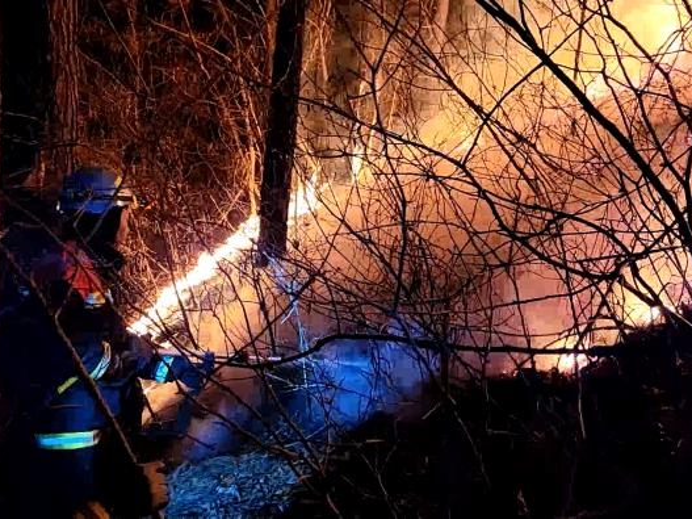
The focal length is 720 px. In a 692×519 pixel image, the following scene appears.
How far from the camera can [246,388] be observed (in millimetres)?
7312

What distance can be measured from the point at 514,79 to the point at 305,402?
4.98 meters

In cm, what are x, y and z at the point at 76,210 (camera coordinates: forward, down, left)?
(415, -29, 160)

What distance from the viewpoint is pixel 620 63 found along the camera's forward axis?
3.25m

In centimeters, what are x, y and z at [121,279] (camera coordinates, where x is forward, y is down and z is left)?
(395, 11, 126)

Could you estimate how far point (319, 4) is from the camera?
8.26 metres

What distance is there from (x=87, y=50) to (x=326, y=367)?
14.7 ft

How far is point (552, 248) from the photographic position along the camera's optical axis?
7469 millimetres

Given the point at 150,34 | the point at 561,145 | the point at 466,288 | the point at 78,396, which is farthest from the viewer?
the point at 150,34

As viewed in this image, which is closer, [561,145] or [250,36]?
[561,145]

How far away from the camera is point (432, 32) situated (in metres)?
9.24

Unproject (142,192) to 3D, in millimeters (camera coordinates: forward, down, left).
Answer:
(6157, -587, 1782)

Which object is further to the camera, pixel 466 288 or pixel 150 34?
pixel 150 34

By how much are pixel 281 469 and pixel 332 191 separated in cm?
285

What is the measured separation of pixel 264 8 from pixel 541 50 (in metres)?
5.86

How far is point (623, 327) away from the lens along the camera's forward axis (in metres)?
3.25

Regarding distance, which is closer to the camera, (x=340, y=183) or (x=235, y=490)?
(x=235, y=490)

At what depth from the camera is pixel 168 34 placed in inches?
294

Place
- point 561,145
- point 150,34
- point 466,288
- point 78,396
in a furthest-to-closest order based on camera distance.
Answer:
point 150,34 → point 561,145 → point 466,288 → point 78,396

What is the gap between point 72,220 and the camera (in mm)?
4090

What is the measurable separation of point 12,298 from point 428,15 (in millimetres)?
5601

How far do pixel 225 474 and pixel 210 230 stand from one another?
8.31ft

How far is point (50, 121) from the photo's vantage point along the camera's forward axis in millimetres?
5052
